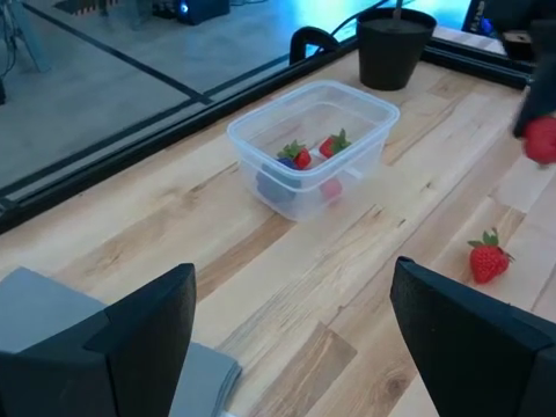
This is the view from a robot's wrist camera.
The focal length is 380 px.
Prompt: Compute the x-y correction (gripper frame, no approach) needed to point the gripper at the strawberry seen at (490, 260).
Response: right by 20.5 cm, then down by 10.3 cm

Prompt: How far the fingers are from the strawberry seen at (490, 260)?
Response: 31.1 cm

